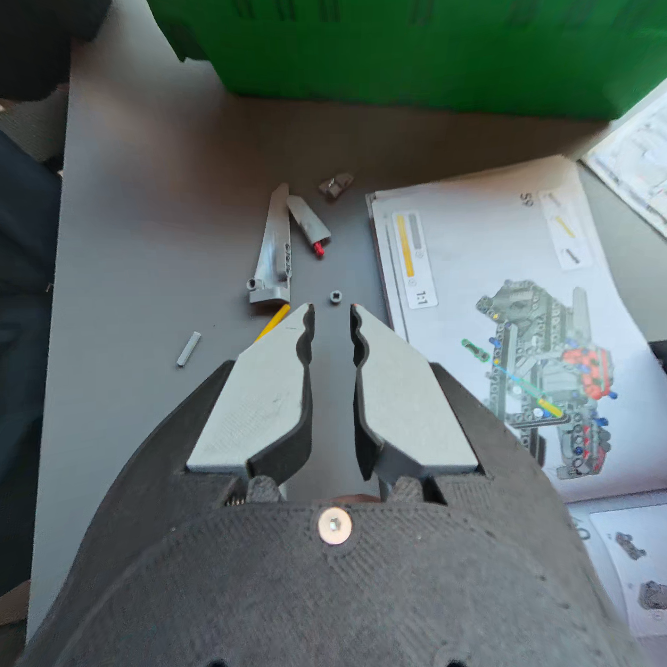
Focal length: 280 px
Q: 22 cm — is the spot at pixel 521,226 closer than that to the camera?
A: Yes.
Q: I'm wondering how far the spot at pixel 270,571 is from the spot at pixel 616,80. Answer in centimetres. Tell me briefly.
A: Straight line: 26.3 cm.
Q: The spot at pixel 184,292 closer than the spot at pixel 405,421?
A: No.
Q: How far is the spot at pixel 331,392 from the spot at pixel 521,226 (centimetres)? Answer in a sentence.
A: It's about 15.3 cm.
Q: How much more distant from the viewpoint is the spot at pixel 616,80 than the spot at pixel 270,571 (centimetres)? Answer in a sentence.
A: The gap is 10.8 cm.
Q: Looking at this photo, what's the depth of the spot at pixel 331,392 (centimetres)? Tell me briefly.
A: About 16.9 cm from the camera.
